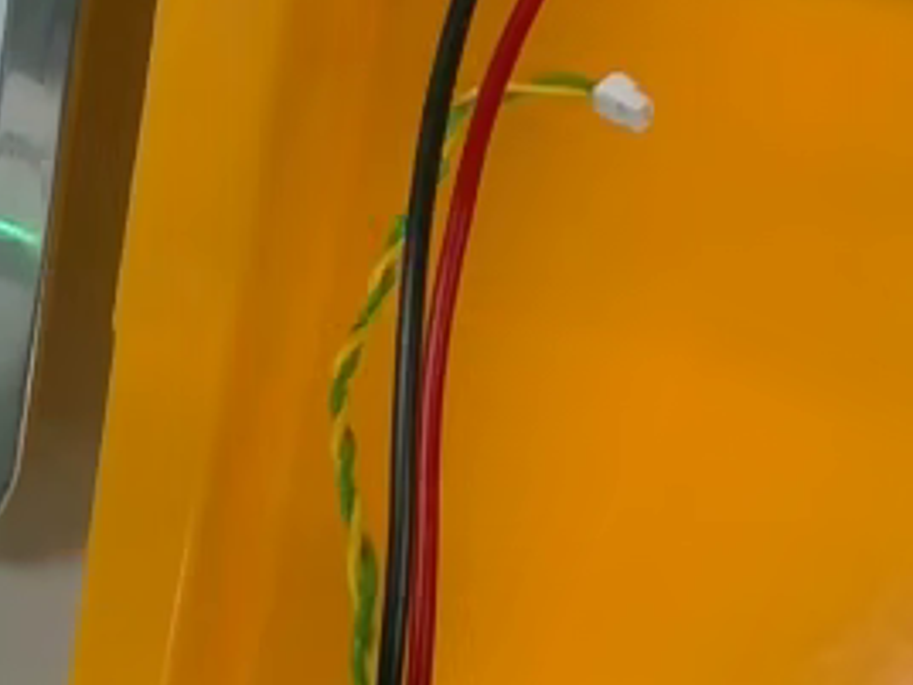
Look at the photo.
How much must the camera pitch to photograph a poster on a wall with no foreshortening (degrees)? 68
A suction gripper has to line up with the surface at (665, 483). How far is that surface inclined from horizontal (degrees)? 1
